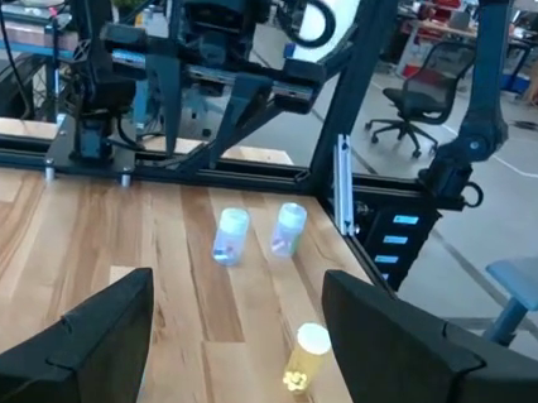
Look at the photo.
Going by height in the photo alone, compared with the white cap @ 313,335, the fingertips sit higher.
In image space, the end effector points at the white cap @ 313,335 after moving down.
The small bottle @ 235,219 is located 0.35 m from the end effector's fingertips.
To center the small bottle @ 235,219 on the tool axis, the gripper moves 0.02 m right and 0.10 m down.
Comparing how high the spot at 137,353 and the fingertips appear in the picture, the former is lower.
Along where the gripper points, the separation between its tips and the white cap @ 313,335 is 0.18 m.
